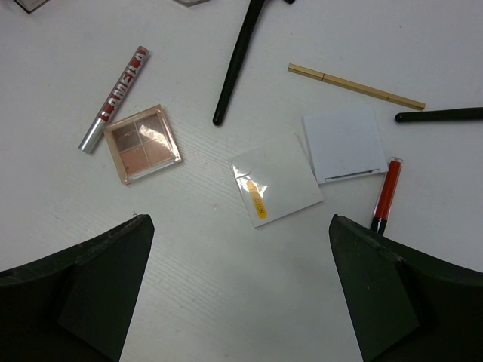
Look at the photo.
Query: If the lip tube near [115, 99] were stacked directly on top of the yellow label near [257, 200], which way would the lip tube near [115, 99] have to shift sideways in the image: right or left?
1: right
2: left
Result: 1
Query: From the viewpoint of someone looking out from the camera, is the tan pencil near [355, 86] on their left or right?
1: left
2: right
Result: 2
Query: If the gripper ignored the item closer to the image's bottom edge, which of the yellow label near [257, 200] or the black brush near [238, 60] would it pick?
1: the black brush
2: the yellow label
Result: 1
Query: Someone behind the camera is looking at the yellow label near [257, 200]. Which way should they turn their head to see the square palette near [142, 143], right or left?
1: right
2: left
Result: 2
Query: If a pointer moved straight across the picture from right to left, would it pass the lip tube near [115, 99] before the black brush near [238, 60]?
1: yes
2: no
Result: 2
Query: When the gripper slides sideways to push the square palette near [142, 143], which side of the gripper trails, left or right, from the camera's view?
1: left
2: right
Result: 2
